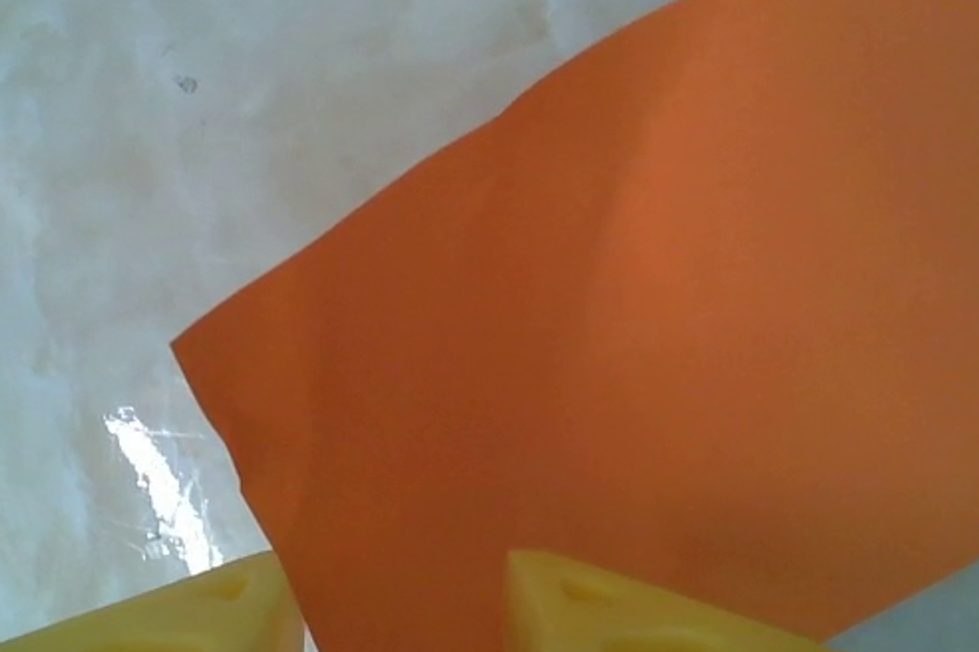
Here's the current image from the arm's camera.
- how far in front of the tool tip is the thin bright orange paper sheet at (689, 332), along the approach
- ~1.8 in
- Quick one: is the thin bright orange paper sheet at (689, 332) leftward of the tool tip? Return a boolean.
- False
